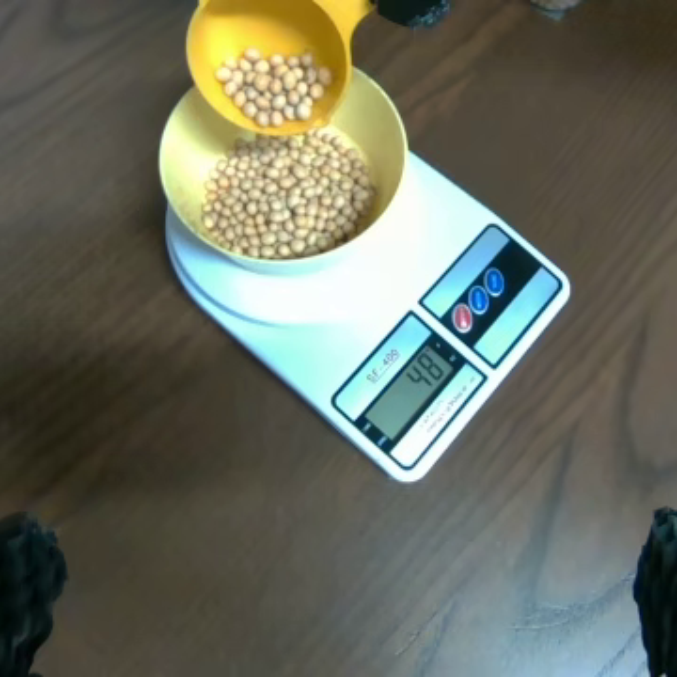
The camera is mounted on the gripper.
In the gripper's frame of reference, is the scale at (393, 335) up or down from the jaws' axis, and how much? Down 2.8 in
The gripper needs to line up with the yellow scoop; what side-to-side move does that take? Left 0.7 in
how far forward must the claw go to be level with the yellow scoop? ~7.8 in
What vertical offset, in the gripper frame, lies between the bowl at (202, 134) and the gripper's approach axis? Up 1.1 in
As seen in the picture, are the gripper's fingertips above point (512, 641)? Yes
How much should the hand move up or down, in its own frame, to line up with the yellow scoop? Up 3.0 in
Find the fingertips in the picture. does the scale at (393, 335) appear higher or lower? Higher
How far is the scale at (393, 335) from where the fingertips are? ~9.3 in
